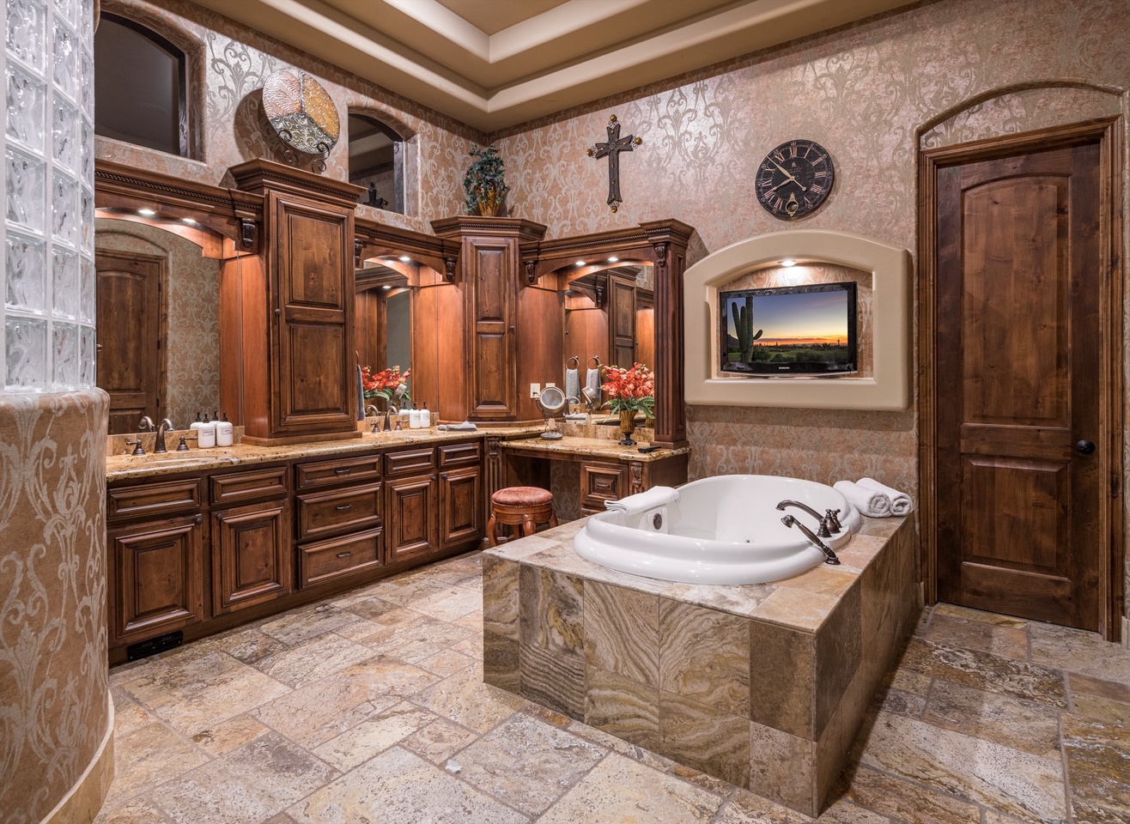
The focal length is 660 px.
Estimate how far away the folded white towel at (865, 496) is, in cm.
317.8
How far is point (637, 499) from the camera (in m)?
3.006
